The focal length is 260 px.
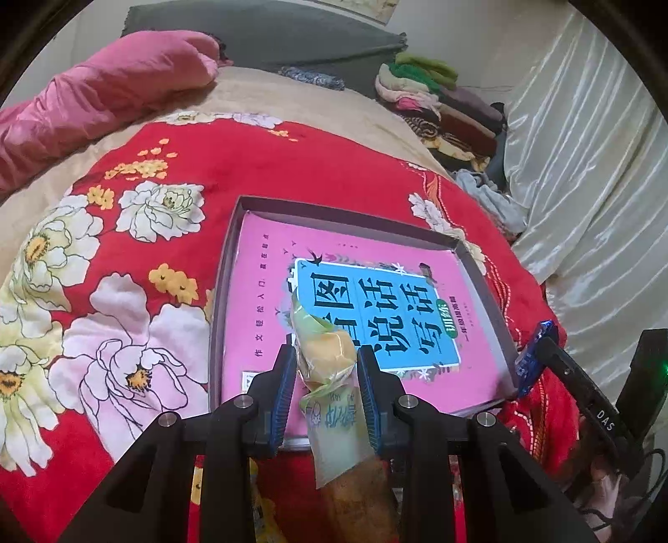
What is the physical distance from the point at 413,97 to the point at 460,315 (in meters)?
1.561

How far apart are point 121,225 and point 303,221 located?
0.196 metres

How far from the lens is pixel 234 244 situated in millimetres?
223

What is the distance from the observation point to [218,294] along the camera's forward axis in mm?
175

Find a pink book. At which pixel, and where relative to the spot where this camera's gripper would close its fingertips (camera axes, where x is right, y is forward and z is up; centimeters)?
(267, 301), offset (-5.1, 8.1, 2.2)

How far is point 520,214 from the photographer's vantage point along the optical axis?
1.181 metres

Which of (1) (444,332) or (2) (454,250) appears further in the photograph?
(2) (454,250)

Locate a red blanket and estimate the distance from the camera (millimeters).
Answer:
(292, 167), 366 millimeters

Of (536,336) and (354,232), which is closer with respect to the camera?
(536,336)

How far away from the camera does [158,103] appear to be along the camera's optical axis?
424mm

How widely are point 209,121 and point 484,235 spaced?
1.959 ft

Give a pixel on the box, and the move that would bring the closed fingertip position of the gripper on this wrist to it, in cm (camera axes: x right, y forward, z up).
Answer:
(234, 251), offset (-8.5, 9.1, 6.6)

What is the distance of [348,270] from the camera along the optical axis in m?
0.265

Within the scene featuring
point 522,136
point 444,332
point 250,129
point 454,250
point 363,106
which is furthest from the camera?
point 522,136

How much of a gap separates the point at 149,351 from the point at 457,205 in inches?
23.82

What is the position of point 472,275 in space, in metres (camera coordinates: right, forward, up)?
(0.195, 0.313, 0.015)

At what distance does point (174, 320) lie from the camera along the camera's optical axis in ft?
0.549

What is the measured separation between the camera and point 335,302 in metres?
0.234

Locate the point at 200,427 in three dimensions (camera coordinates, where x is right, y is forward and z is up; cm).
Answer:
(-4.0, 6.4, -4.4)

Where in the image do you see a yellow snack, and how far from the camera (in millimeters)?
[326, 355], 116 millimeters

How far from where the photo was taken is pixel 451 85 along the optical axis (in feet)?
3.934
